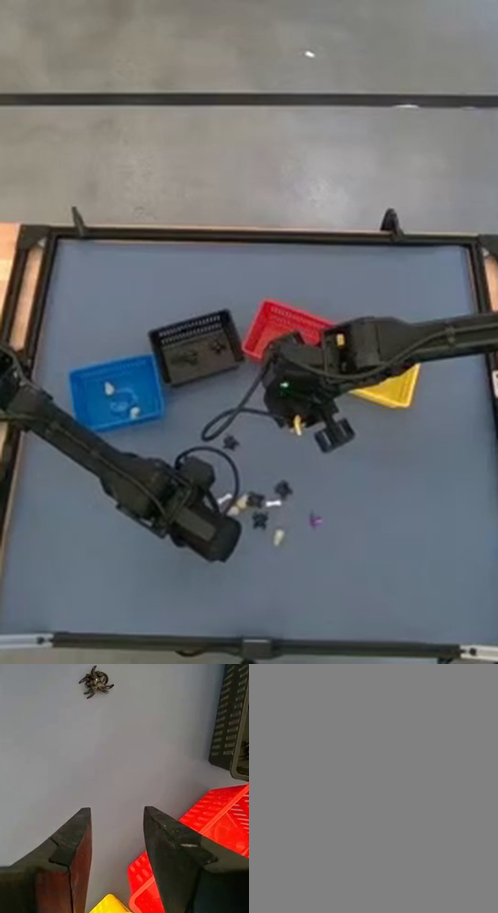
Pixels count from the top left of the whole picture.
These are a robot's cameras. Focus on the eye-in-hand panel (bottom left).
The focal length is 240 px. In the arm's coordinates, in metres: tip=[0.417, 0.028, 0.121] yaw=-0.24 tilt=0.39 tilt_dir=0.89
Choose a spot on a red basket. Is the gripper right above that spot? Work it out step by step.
Red basket: pixel (240, 836)
Going straight down, the gripper lands at: (83, 799)
Offset right in the picture ≈ 0.179 m
Offset up in the picture ≈ -0.045 m
Picture right, in the arm's axes = (cos(yaw), sin(yaw)) = (cos(-0.24), sin(-0.24)) = (0.971, -0.238)
Picture up, in the arm's axes = (-sin(yaw), cos(yaw)) = (0.238, 0.971)
Move = offset right × picture right + offset up × picture up = 0.179 × (0.971, -0.238) + (-0.045) × (0.238, 0.971) = (0.163, -0.086) m
Target = tip + move = (0.417, 0.028) + (0.163, -0.086) = (0.580, -0.058) m
Length of the move = √(0.163² + (-0.086)²) = 0.184 m
Lined up (within 0.02 m)? 0.184 ≥ 0.02, so no
